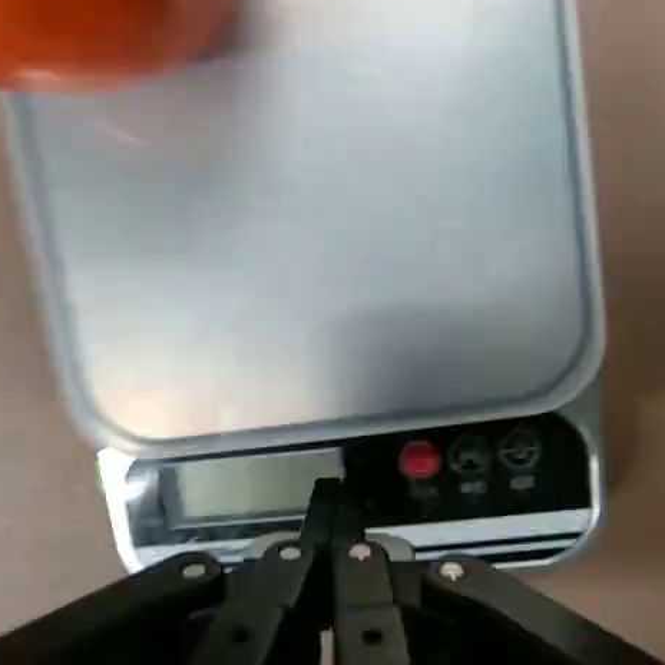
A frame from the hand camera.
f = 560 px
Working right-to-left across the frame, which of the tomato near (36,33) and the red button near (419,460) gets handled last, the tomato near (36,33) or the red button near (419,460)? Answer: The tomato
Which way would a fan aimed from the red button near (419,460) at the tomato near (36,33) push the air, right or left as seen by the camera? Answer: Left
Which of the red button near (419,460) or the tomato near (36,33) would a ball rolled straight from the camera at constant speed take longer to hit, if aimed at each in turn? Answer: The red button
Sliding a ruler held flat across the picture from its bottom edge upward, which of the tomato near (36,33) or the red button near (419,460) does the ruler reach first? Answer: The red button
